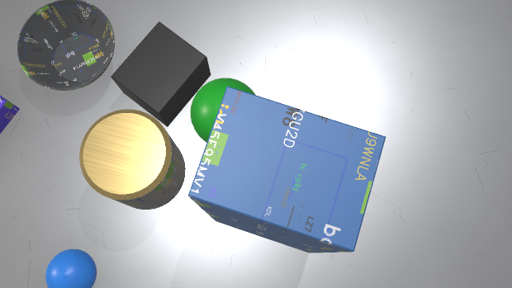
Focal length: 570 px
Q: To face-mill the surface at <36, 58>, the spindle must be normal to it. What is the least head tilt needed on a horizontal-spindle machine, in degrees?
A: 29°
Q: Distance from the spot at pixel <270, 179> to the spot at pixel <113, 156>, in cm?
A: 18.7 centimetres
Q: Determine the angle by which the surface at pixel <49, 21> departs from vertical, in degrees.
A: 26°
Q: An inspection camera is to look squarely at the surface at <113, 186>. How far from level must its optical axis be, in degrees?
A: 90°
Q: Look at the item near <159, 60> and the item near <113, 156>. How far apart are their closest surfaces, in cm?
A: 1.1 centimetres
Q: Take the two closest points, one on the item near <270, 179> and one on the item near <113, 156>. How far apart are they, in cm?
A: 4.1 centimetres
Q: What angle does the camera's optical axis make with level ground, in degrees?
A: 79°
